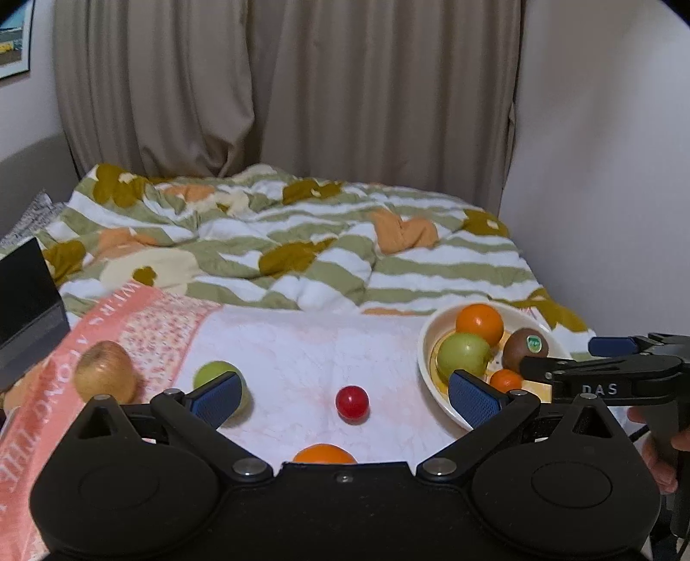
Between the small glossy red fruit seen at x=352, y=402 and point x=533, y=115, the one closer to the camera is the small glossy red fruit seen at x=352, y=402.
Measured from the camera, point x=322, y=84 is 112.5 cm away.
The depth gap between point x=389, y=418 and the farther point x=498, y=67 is 68.2 cm.
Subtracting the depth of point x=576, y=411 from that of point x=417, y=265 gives 77.9 cm.
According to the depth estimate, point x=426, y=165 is 135.5 cm from the camera.
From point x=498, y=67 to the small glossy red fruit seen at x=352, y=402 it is 143.4 cm.
